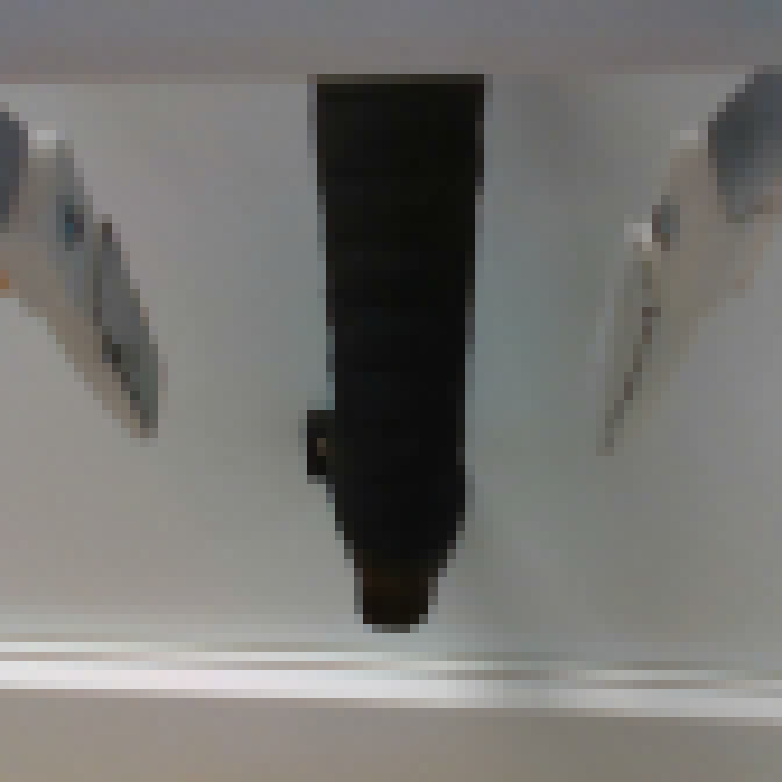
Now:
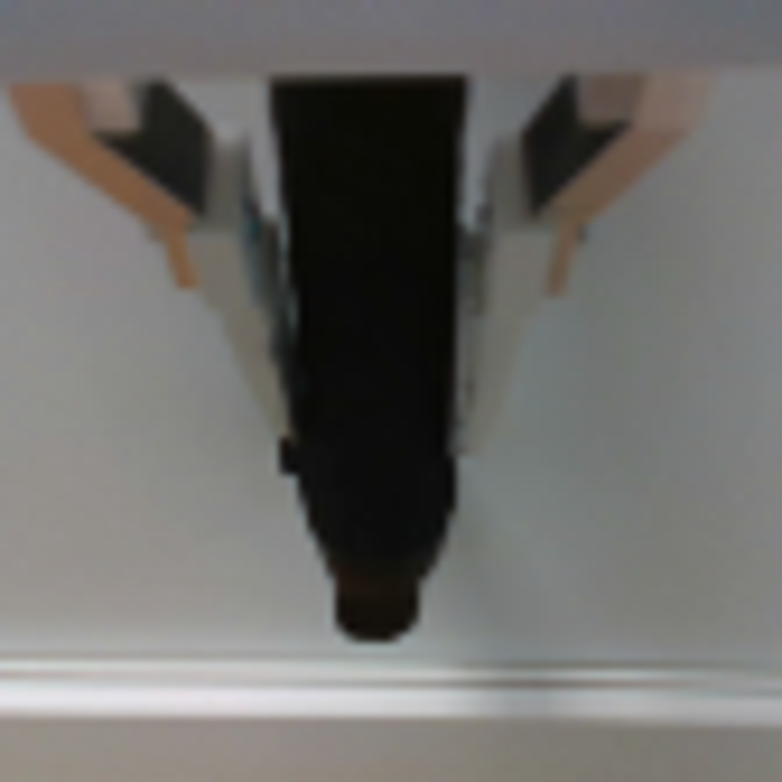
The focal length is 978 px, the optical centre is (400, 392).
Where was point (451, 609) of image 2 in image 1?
[460, 604]
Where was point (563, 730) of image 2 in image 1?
[562, 721]
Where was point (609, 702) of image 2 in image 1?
[606, 696]
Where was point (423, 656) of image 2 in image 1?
[433, 647]
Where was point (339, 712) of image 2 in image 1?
[353, 697]
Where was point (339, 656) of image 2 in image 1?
[352, 645]
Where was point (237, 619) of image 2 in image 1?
[260, 607]
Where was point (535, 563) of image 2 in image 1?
[539, 563]
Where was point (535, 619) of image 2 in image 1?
[538, 615]
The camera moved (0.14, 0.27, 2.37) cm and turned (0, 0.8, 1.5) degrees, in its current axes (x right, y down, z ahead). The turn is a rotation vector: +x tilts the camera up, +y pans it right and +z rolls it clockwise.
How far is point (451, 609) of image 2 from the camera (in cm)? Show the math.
Same point in image 1: (460, 604)
Lens distortion: small
Corrected for the turn = (460, 604) rotated by (0, -0.8, -1.5) degrees = (452, 602)
Disparity in y = 602 - 609 = -7 px, too small to triangulate
Depth by eye ≈ 32.9 cm
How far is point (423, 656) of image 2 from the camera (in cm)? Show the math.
Same point in image 1: (433, 647)
Lens distortion: small
Corrected for the turn = (433, 647) rotated by (0, -0.8, -1.5) degrees = (426, 646)
Disparity in y = 646 - 656 = -10 px
Pixels from centre = 646 - 392 = 254 px
Depth = (focal length · move down - pixels from centre · move ahead) / disparity = (978 · 0.27 - 254 · 2.37) / (-10) = (264.06 - 601.98) / (-10) = -337.92 / (-10) = 33.8 cm
